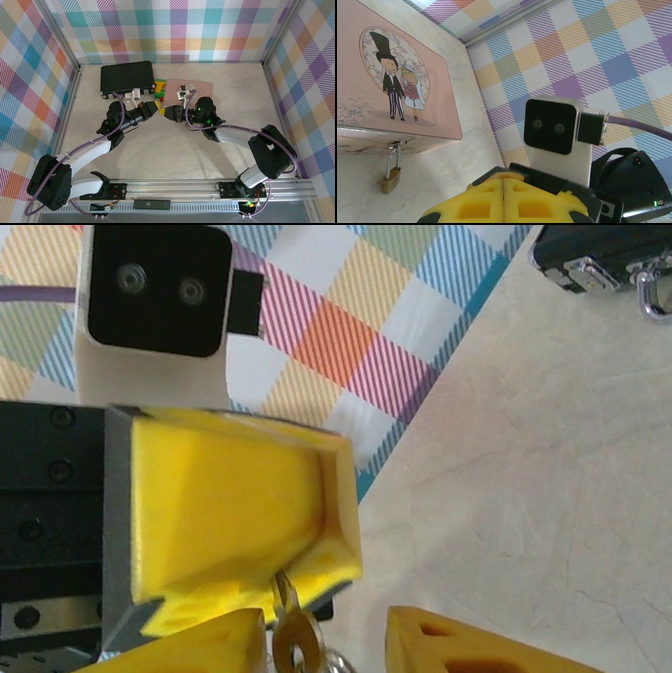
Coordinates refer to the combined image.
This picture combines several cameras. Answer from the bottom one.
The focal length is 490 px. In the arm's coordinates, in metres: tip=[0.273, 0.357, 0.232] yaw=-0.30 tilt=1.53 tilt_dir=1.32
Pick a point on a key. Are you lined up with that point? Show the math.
Key: pixel (288, 646)
Spot straight below the gripper: (324, 633)
Gap right in the image ≈ -0.003 m
Gap up in the image ≈ -0.004 m
Image right, in the arm's axes = (cos(yaw), sin(yaw)) = (cos(-0.30), sin(-0.30)) = (0.955, -0.296)
Image up, in the arm's axes = (-sin(yaw), cos(yaw)) = (0.296, 0.955)
Move = gap right × image right + gap up × image up = -0.003 × (0.955, -0.296) + (-0.004) × (0.296, 0.955) = (-0.004, -0.003) m
Target = tip + move = (0.273, 0.357) + (-0.004, -0.003) = (0.269, 0.354) m
Length of the move = √((-0.004)² + (-0.003)²) = 0.005 m
Lined up (within 0.02 m)? 0.005 < 0.02, so yes
